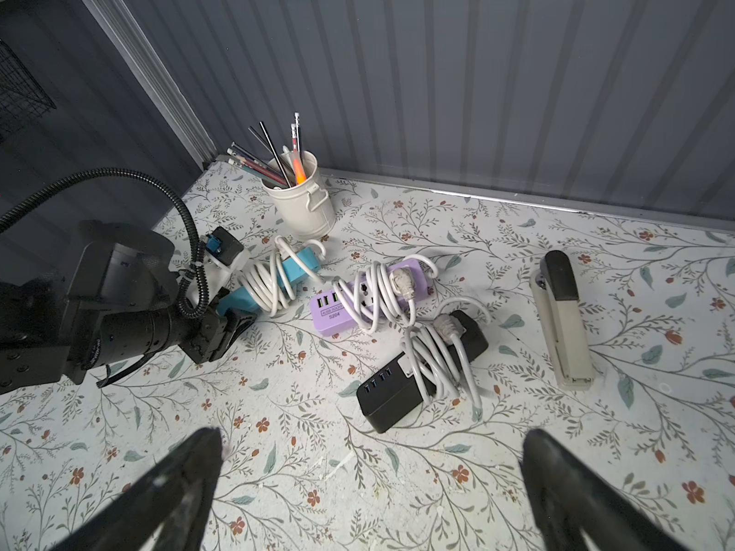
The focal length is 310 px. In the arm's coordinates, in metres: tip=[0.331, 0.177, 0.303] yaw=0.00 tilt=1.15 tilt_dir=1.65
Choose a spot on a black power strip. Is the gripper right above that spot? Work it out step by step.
Black power strip: at (388, 396)
Where the gripper would land: (424, 509)
Offset right in the picture ≈ -0.027 m
Offset up in the picture ≈ 0.090 m
Picture right, in the arm's axes = (cos(yaw), sin(yaw)) = (cos(0.00), sin(0.00)) = (1.000, 0.000)
Picture up, in the arm's axes = (-sin(yaw), cos(yaw)) = (0.000, 1.000)
Move = offset right × picture right + offset up × picture up = -0.027 × (1.000, 0.000) + 0.090 × (0.000, 1.000) = (-0.027, 0.090) m
Goal = tip + move = (0.331, 0.177) + (-0.027, 0.090) = (0.304, 0.267) m
Length of the move = √((-0.027)² + 0.090²) = 0.094 m
Lined up (within 0.02 m)? 0.094 ≥ 0.02, so no
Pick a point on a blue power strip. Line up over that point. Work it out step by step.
Blue power strip: at (238, 301)
Where the gripper would land: (424, 509)
Offset right in the picture ≈ -0.235 m
Offset up in the picture ≈ 0.220 m
Picture right, in the arm's axes = (cos(yaw), sin(yaw)) = (cos(0.00), sin(0.00)) = (1.000, 0.000)
Picture up, in the arm's axes = (-sin(yaw), cos(yaw)) = (0.000, 1.000)
Move = offset right × picture right + offset up × picture up = -0.235 × (1.000, 0.000) + 0.220 × (0.000, 1.000) = (-0.235, 0.220) m
Goal = tip + move = (0.331, 0.177) + (-0.235, 0.220) = (0.096, 0.397) m
Length of the move = √((-0.235)² + 0.220²) = 0.322 m
Lined up before the move (within 0.02 m)? 0.322 ≥ 0.02, so no
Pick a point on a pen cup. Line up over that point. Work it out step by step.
Pen cup: at (302, 203)
Where the gripper would land: (424, 509)
Offset right in the picture ≈ -0.150 m
Offset up in the picture ≈ 0.361 m
Picture right, in the arm's axes = (cos(yaw), sin(yaw)) = (cos(0.00), sin(0.00)) = (1.000, 0.000)
Picture up, in the arm's axes = (-sin(yaw), cos(yaw)) = (0.000, 1.000)
Move = offset right × picture right + offset up × picture up = -0.150 × (1.000, 0.000) + 0.361 × (0.000, 1.000) = (-0.150, 0.361) m
Goal = tip + move = (0.331, 0.177) + (-0.150, 0.361) = (0.181, 0.538) m
Length of the move = √((-0.150)² + 0.361²) = 0.391 m
Lined up before the move (within 0.02 m)? 0.391 ≥ 0.02, so no
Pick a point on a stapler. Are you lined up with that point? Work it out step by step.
Stapler: at (554, 285)
Where the gripper would land: (424, 509)
Offset right in the picture ≈ 0.175 m
Offset up in the picture ≈ 0.197 m
Picture right, in the arm's axes = (cos(yaw), sin(yaw)) = (cos(0.00), sin(0.00)) = (1.000, 0.000)
Picture up, in the arm's axes = (-sin(yaw), cos(yaw)) = (0.000, 1.000)
Move = offset right × picture right + offset up × picture up = 0.175 × (1.000, 0.000) + 0.197 × (0.000, 1.000) = (0.175, 0.197) m
Goal = tip + move = (0.331, 0.177) + (0.175, 0.197) = (0.506, 0.374) m
Length of the move = √(0.175² + 0.197²) = 0.264 m
Lined up (within 0.02 m)? 0.264 ≥ 0.02, so no
